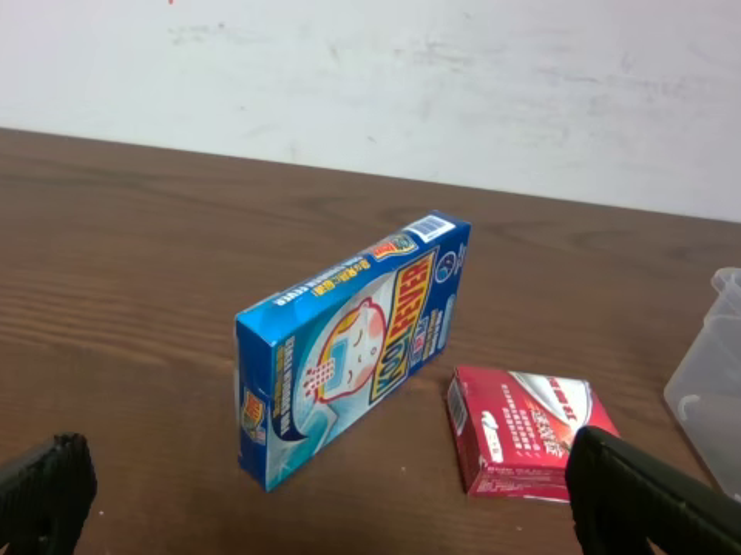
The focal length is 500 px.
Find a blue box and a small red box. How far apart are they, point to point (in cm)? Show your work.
Blue box: at (343, 333), depth ≈ 25.0 cm
Small red box: at (519, 413), depth ≈ 27.6 cm
Offset across the image ≈ 10.9 cm
Depth offset = 27.6 - 25.0 = 2.6 cm
Total distance = √(offset across the image² + depth offset²) = √(10.9² + 2.6²) = 11.2 cm
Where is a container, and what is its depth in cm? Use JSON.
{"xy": [738, 386], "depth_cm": 27.7}
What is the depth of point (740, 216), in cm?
60.5
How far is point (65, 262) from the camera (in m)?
0.405
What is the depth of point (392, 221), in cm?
51.7
